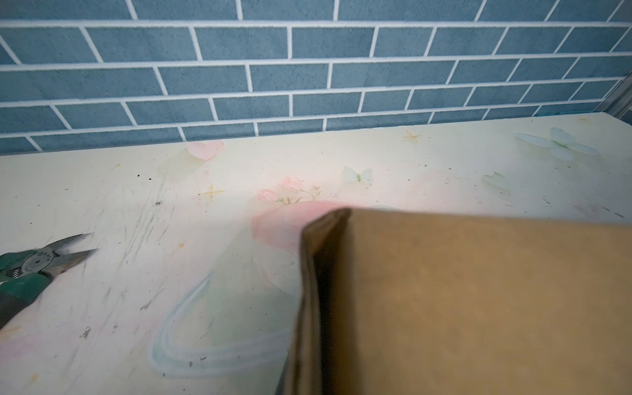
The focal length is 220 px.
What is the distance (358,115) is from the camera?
1.360 feet

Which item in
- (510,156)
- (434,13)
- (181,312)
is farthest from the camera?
(510,156)

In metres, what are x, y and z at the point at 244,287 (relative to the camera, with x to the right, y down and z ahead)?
(-0.059, 0.063, 0.206)

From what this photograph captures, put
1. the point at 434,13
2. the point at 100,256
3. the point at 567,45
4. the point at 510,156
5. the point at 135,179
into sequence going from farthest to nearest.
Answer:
the point at 567,45, the point at 510,156, the point at 434,13, the point at 135,179, the point at 100,256

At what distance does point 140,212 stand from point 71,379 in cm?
15.4

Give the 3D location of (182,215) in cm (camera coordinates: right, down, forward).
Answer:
(-14.6, -0.1, 25.9)

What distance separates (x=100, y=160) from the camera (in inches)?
12.47

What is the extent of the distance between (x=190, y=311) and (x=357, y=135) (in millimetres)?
333

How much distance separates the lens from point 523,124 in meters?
0.421

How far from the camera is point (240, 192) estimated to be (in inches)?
11.21

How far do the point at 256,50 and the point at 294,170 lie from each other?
168 mm

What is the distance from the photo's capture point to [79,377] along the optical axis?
0.162m

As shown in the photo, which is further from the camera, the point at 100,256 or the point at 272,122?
the point at 272,122

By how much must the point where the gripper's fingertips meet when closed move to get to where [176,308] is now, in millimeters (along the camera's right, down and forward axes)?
(-114, 24, 100)

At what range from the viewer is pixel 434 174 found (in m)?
0.320

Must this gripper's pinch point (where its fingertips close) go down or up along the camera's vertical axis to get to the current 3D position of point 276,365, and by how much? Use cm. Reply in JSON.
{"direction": "down", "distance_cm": 5.6}

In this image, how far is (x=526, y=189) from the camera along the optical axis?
0.307m

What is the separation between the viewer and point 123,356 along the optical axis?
17.0 centimetres

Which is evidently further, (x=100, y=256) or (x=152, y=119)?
(x=152, y=119)

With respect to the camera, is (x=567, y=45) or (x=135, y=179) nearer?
(x=135, y=179)

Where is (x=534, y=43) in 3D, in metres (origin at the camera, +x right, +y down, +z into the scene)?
(0.382, -0.271, 0.376)

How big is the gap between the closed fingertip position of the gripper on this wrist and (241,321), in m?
0.114

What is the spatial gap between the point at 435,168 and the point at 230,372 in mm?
344

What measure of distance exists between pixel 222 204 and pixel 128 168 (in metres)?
0.157

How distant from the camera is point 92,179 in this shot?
0.960 ft

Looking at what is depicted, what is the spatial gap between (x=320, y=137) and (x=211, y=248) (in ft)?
0.780

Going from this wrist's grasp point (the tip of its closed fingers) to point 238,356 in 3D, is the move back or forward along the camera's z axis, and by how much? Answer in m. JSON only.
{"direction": "forward", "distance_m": 0.078}
